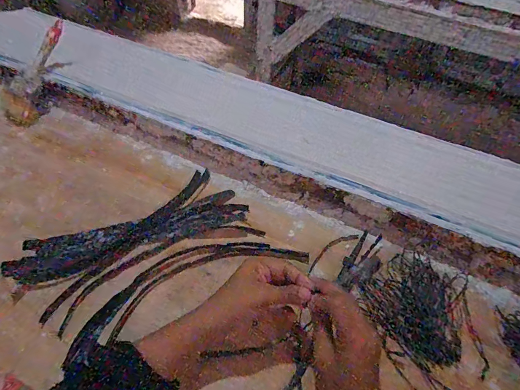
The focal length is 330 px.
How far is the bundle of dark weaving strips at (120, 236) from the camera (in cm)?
48.9
